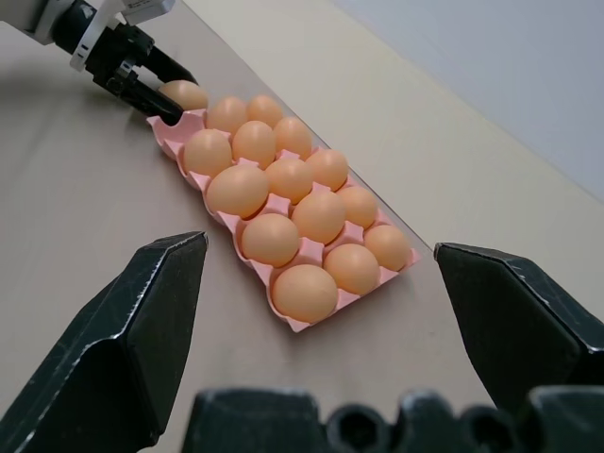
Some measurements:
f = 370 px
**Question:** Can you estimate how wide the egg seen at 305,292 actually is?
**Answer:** Somewhere near 43 mm.

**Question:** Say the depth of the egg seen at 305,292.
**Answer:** 236 mm.

